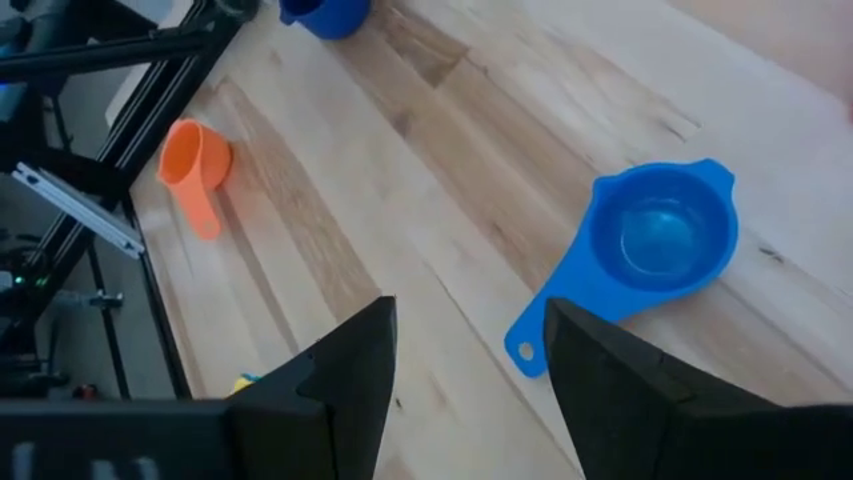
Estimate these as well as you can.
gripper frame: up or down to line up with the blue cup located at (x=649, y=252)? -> down
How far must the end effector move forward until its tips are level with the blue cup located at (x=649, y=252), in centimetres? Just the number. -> 12.0
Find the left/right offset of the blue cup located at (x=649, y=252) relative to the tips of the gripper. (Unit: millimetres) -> right 106
